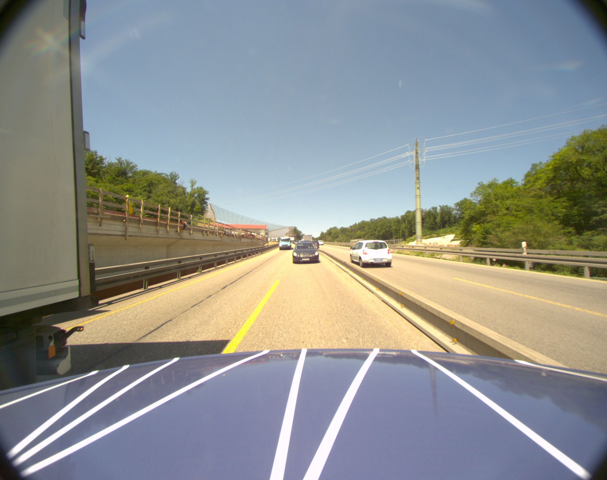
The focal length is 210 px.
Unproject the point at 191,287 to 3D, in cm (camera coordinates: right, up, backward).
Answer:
(-434, -173, -820)

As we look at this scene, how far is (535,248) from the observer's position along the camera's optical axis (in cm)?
3667

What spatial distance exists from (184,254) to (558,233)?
66318 millimetres

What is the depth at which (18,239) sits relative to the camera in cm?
153

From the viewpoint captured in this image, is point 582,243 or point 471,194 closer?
point 582,243

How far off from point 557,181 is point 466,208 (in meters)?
21.1

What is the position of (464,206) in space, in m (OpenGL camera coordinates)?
(53.76, 12.05, -71.90)

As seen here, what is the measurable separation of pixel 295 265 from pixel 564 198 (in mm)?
66689

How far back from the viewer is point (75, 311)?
1.75 m

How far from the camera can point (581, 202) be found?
44.0m

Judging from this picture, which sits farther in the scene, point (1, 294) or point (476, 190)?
point (476, 190)

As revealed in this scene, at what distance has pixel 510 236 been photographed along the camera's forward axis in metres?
43.5

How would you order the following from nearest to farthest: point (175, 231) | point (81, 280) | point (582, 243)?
point (81, 280) → point (175, 231) → point (582, 243)

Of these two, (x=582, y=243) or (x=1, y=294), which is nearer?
(x=1, y=294)

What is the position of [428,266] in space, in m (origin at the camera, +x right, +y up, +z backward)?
(6.80, -1.34, -11.70)

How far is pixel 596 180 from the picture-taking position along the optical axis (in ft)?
137

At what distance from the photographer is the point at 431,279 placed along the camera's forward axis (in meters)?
8.38

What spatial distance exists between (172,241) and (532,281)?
20.5 metres

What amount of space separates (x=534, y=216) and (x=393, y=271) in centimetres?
5836

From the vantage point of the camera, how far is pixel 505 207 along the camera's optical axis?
189 feet

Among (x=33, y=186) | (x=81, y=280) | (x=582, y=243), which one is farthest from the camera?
(x=582, y=243)

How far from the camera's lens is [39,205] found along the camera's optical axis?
5.42 feet

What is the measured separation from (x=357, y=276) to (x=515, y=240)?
51.0 meters
